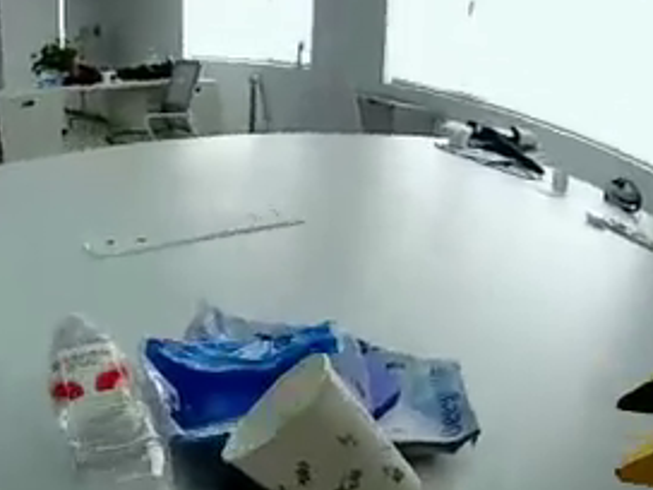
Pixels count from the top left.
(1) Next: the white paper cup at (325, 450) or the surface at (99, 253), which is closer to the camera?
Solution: The white paper cup at (325, 450)
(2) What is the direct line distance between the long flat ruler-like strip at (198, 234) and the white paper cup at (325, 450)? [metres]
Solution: 0.441 metres
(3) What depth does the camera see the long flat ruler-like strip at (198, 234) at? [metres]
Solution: 0.602 metres
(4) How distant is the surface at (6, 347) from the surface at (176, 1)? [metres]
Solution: 5.044 metres
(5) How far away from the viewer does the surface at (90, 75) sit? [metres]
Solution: 3.274 metres
